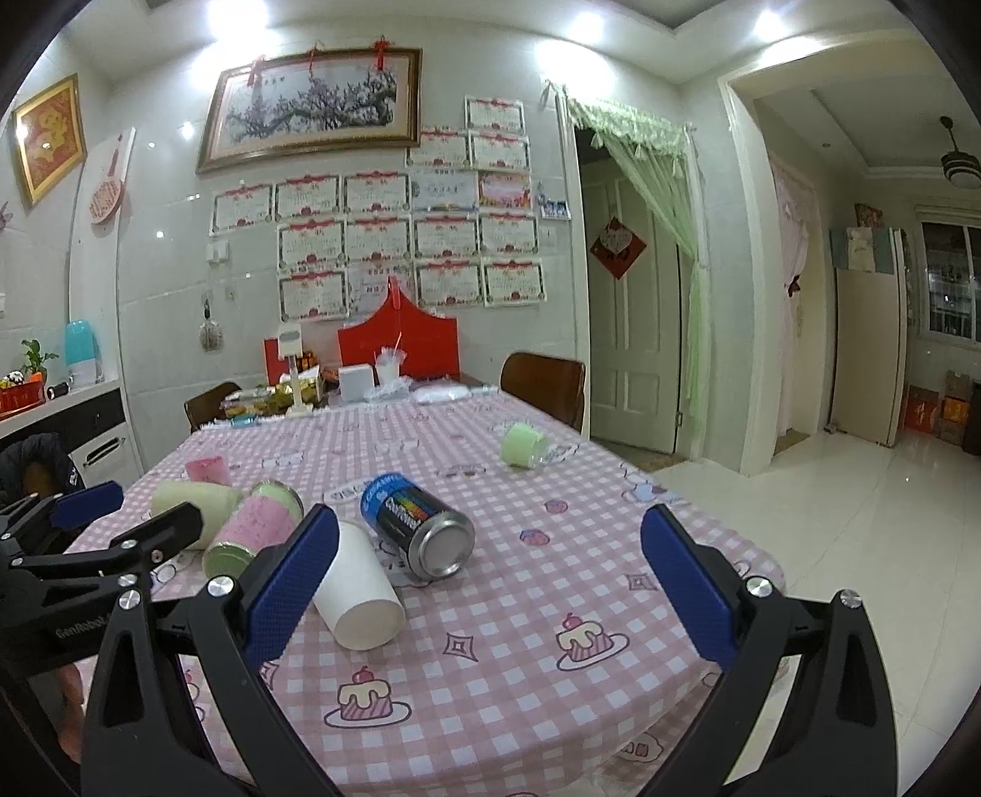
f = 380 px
In the real world, how wide is the small green cup at (522, 446)? [millimetres] No need to be exact.
63 mm, roughly.

Give an estimate of the distance between the white paper cup at (355, 599) and the pink cup at (209, 469). [millimetres] No need to be exact.
About 329 mm, straight-line.

